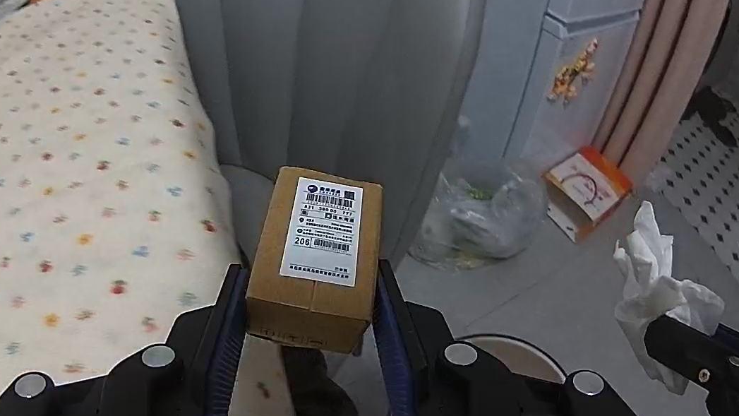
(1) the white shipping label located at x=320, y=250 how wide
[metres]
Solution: 0.019 metres
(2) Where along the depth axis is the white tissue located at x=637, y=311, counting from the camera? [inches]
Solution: 5.5 inches
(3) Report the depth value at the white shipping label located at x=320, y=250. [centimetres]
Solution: 11.1 centimetres
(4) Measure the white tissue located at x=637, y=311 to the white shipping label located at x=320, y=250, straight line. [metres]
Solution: 0.148 metres
